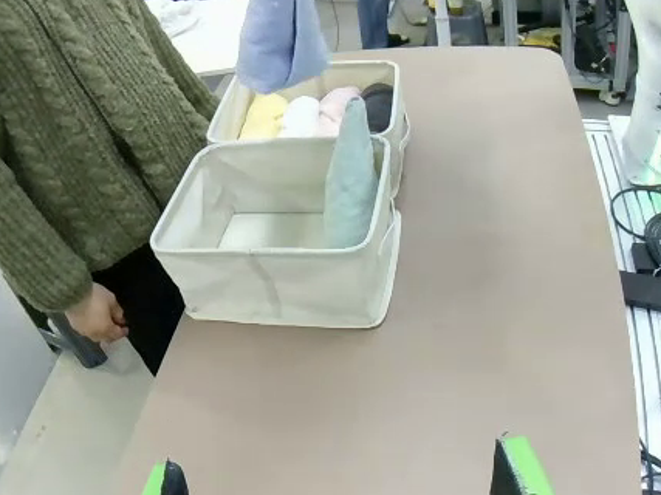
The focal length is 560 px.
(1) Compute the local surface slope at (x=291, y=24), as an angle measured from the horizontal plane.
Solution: 86°.
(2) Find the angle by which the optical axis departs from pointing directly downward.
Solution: 45°.
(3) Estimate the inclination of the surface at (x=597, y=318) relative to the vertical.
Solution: 90°.
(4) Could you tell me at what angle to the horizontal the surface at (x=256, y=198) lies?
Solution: 88°.
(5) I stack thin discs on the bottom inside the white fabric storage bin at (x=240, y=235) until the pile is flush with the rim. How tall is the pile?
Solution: 12.9 centimetres.
